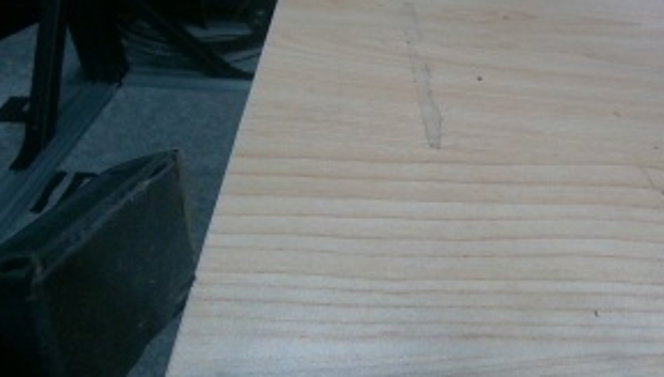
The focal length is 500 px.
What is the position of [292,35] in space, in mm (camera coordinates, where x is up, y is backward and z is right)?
(84, -273, -21)

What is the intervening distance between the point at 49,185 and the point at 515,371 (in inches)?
43.08

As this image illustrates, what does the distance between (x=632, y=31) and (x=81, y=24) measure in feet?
3.92

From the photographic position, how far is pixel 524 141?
0.21 metres

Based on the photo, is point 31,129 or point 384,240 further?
point 31,129

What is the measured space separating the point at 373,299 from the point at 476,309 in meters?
0.03

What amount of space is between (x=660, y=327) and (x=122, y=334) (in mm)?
144

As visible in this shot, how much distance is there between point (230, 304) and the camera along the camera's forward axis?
0.15 metres

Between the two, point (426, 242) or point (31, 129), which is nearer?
point (426, 242)

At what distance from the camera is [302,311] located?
0.476 ft

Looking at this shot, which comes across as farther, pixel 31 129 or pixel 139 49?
pixel 139 49

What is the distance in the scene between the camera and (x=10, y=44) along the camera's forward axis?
4.767ft

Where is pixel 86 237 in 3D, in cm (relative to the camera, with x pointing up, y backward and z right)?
(-0.6, -6.9, -3.2)

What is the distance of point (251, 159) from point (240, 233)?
37 millimetres

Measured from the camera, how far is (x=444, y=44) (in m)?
0.27

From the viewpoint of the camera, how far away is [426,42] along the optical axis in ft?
0.90

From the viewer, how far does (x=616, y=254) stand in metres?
0.16

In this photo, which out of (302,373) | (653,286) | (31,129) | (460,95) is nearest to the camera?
(302,373)

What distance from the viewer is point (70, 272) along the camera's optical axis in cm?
6.6

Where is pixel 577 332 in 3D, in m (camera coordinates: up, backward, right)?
(-0.042, -0.140, 0.071)

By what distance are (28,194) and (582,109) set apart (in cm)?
106.5

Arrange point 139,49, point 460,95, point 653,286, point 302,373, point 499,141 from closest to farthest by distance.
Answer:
point 302,373 < point 653,286 < point 499,141 < point 460,95 < point 139,49

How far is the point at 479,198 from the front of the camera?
18.1 cm
